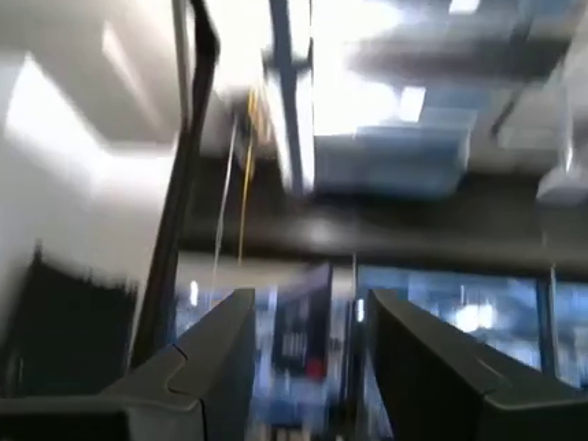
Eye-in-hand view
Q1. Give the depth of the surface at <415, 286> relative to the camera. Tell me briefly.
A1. The z-distance from the camera to the surface at <415, 286> is 374.2 cm.

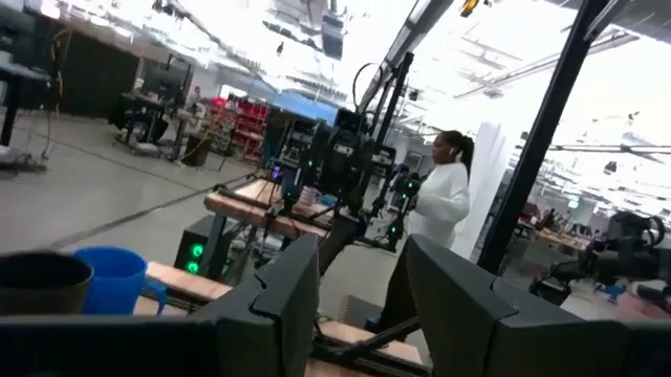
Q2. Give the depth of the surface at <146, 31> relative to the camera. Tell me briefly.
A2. The z-distance from the camera to the surface at <146, 31> is 507.3 cm.

